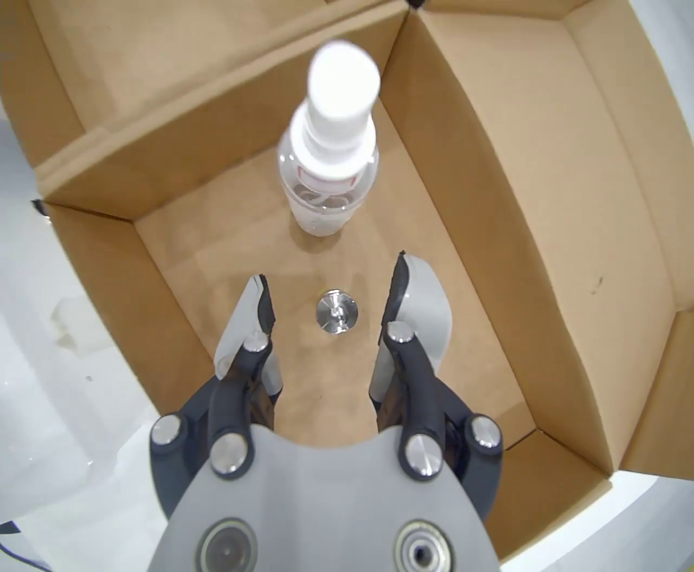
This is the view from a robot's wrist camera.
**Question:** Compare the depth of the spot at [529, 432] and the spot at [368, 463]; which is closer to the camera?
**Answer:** the spot at [368, 463]

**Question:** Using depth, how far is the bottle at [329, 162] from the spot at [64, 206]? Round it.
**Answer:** 15 centimeters

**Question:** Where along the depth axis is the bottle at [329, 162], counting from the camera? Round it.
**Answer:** 7 centimeters

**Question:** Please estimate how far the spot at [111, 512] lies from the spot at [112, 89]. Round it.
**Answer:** 34 centimeters

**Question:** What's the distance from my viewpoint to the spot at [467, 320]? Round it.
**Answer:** 20 centimeters

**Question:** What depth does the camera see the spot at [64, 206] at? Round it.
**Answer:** 13 centimeters

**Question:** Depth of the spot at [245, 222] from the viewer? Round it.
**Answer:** 19 centimeters

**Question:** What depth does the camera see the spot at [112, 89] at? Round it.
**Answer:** 17 centimeters

